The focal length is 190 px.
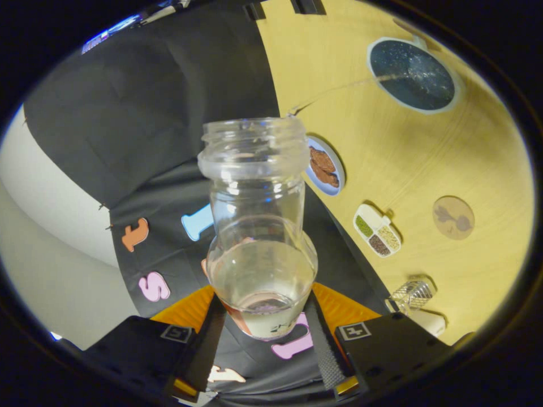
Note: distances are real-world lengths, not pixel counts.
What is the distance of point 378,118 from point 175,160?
1.02 meters

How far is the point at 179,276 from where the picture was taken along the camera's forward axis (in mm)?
786

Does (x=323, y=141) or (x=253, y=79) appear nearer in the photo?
(x=323, y=141)

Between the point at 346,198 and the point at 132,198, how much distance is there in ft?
4.09

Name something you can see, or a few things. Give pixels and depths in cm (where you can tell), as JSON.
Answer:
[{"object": "bottle", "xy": [259, 226]}, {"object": "wooden table", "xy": [410, 152], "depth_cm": 21.5}, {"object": "dark cup", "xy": [412, 75]}, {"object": "wire basket", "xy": [412, 294]}, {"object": "round coaster", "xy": [453, 217]}]

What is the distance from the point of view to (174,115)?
0.68m

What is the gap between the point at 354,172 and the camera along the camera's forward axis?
1.287 ft

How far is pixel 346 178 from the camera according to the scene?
438 millimetres

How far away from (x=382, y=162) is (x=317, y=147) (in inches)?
8.25

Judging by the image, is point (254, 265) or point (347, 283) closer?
point (254, 265)

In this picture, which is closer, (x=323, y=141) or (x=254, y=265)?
(x=254, y=265)

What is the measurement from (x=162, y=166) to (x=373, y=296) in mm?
1321

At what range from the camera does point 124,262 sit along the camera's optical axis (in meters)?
0.88

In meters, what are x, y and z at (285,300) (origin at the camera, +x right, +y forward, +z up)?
(0.008, 0.086, -0.059)

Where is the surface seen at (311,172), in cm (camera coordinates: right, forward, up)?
(12.9, 58.3, 11.5)

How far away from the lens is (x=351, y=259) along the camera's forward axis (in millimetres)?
680

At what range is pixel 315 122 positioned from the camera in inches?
16.57

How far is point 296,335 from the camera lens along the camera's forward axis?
1.885 ft
